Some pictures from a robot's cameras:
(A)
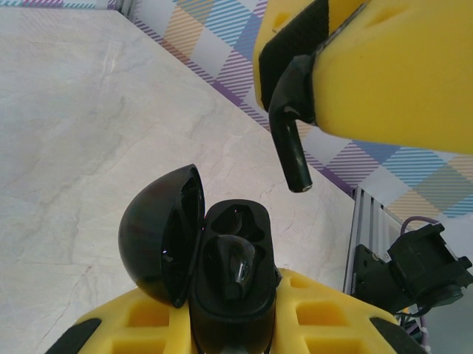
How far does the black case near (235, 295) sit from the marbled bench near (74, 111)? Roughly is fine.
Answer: 42 centimetres
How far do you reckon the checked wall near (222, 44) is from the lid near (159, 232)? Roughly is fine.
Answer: 71 centimetres
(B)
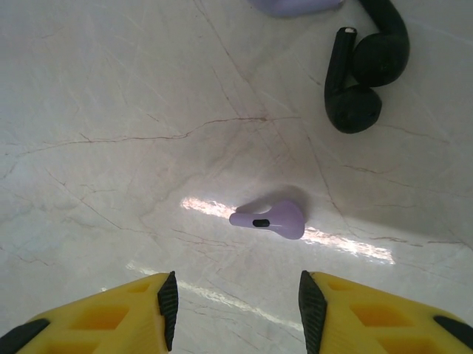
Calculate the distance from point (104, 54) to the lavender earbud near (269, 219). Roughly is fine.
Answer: 11 centimetres
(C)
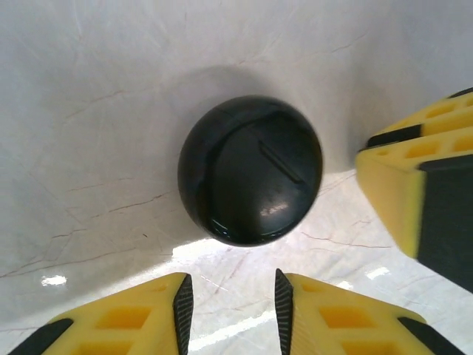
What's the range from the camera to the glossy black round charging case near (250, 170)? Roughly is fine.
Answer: 8 centimetres
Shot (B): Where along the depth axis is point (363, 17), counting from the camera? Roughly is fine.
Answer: 9 centimetres
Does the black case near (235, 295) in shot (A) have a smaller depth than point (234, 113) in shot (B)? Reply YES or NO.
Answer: YES
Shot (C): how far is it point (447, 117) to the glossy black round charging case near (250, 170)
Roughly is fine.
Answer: 8 centimetres
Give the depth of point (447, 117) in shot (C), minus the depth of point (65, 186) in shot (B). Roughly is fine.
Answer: -7 centimetres
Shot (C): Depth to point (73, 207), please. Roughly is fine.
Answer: 9 centimetres
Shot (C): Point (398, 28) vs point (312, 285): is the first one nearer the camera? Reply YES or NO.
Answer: NO
